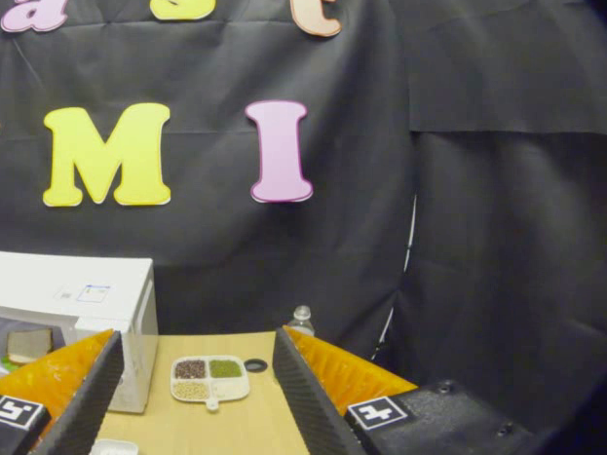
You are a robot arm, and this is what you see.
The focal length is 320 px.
Q: Is the spot at 285,188 more distant from the camera than 70 cm?
A: No
B: Yes
A: B
Q: Is the spot at 110,130 more distant from the camera than 90 cm?
A: Yes
B: No
A: B
Q: Is the spot at 276,120 more distant from the camera than 58 cm?
A: No
B: Yes
A: B
